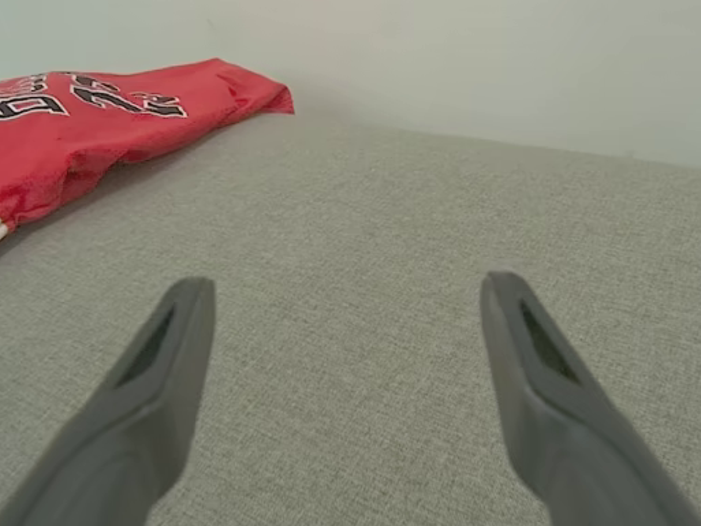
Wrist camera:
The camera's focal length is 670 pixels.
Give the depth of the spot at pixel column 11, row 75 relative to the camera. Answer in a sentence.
Relative to the camera, the spot at pixel column 11, row 75 sits at a depth of 1.062 meters.
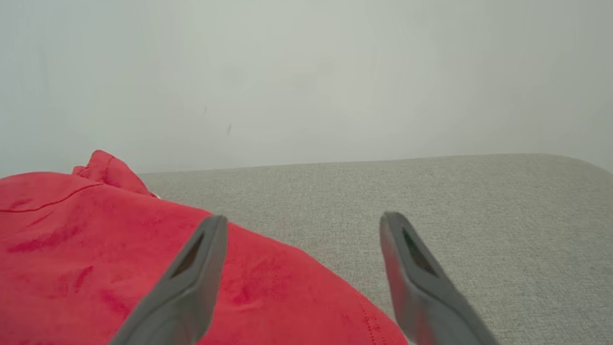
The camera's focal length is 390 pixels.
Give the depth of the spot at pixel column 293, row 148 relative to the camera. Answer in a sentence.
Relative to the camera, the spot at pixel column 293, row 148 sits at a depth of 0.643 meters.
